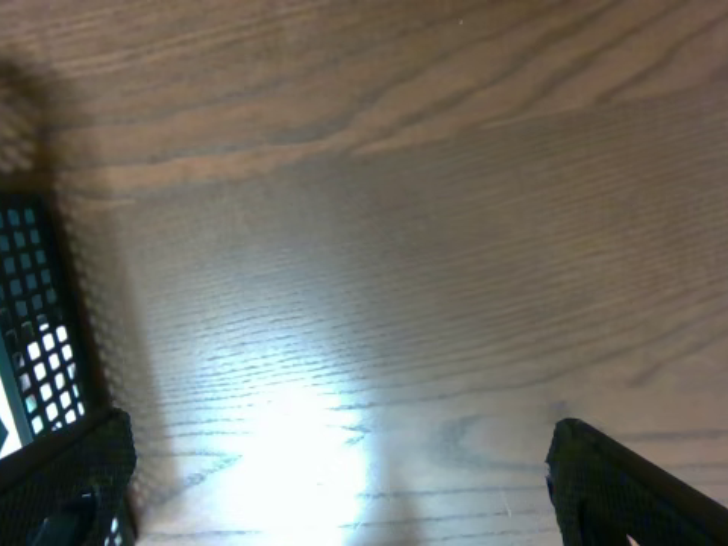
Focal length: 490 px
The photo places the spot at pixel (167, 335) at a depth of 31.8 cm.
From the lens, the spot at pixel (542, 203) is about 30.4 cm away.
Going straight from the spot at pixel (40, 28) to the spot at pixel (519, 207) covers 30.6 cm.
In this image, the depth of the spot at pixel (18, 273) is roughly 25.8 cm.
